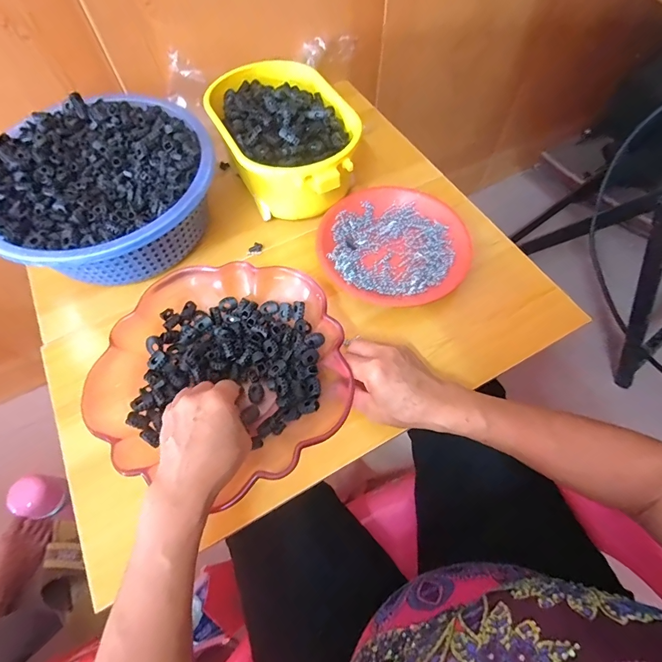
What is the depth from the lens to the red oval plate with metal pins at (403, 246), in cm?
49.9
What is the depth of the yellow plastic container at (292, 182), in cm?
52.1
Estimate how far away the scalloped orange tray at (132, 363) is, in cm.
39.1
